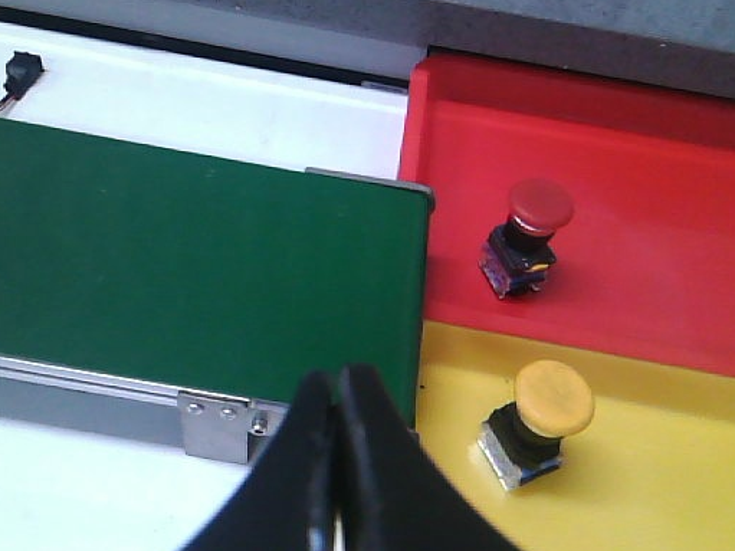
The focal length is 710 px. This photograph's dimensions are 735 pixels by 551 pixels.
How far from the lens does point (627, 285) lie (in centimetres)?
48.7

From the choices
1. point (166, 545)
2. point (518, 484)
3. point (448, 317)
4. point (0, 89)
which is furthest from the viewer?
point (0, 89)

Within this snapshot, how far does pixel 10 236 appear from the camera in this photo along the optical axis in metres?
0.363

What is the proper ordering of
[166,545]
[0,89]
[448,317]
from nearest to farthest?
[166,545]
[448,317]
[0,89]

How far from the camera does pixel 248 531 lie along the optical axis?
72mm

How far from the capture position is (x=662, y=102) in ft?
1.818

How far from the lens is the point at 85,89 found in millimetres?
530

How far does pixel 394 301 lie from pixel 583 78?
28.7 cm

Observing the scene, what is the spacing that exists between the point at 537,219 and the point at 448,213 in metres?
0.104

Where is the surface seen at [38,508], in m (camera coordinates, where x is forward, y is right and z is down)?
(0.356, -0.164, 0.115)

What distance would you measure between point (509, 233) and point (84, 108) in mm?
326

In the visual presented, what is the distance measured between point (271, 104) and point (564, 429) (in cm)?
33.8

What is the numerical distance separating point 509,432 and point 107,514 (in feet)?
0.679

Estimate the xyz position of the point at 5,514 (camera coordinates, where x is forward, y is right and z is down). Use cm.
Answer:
(35.2, -17.9, 11.7)

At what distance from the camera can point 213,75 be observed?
22.06 inches

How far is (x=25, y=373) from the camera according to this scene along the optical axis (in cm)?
33.2

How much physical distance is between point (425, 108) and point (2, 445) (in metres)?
0.353

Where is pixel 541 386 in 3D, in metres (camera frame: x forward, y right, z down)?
(0.347, 0.083, 0.052)

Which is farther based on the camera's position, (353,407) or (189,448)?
(189,448)

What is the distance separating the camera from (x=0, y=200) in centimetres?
37.5

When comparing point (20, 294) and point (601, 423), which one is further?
point (601, 423)

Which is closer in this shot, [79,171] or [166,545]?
[166,545]

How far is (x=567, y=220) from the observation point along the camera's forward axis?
1.360 ft
